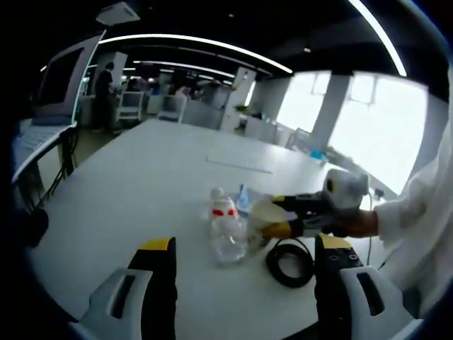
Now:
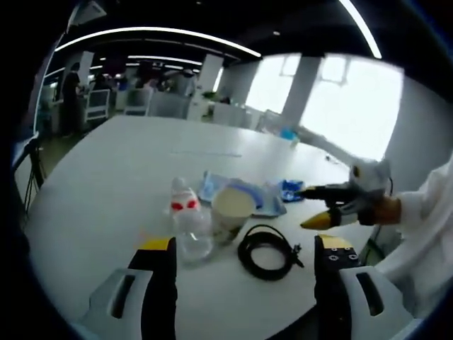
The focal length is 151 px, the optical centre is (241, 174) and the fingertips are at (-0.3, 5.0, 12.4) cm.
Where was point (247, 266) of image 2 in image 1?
[272, 272]
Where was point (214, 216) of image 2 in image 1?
[249, 225]
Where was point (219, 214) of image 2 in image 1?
[257, 223]
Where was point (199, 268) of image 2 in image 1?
[230, 269]
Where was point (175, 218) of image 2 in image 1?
[214, 223]
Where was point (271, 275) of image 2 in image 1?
[293, 282]
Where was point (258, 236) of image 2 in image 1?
[286, 247]
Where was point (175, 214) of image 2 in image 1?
[215, 220]
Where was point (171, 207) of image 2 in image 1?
[212, 213]
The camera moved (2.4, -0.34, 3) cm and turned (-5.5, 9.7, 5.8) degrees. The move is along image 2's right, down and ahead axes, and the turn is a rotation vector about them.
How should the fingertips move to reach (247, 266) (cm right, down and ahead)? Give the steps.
Same point in image 1: (272, 272)
Lens distortion: too large to triangulate
Depth ~ 21.4 cm
Right of the camera ~ 0.9 cm
Down from the camera ~ 15.0 cm
From the fingertips = (right, down, depth) - fingertips = (0.9, 15.0, 21.4) - (-0.3, 5.0, 12.4) = (1.2, 10.0, 9.0) cm
Would the fingertips close on that exact spot? no
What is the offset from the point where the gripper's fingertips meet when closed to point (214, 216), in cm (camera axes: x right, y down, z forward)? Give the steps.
Same point in image 1: (249, 225)
Lens distortion: too large to triangulate
Depth ~ 21.8 cm
Right of the camera ~ -4.1 cm
Down from the camera ~ 6.2 cm
From the fingertips = (right, down, depth) - fingertips = (-4.1, 6.2, 21.8) - (-0.3, 5.0, 12.4) = (-3.8, 1.2, 9.4) cm
Would the fingertips close on that exact spot? no
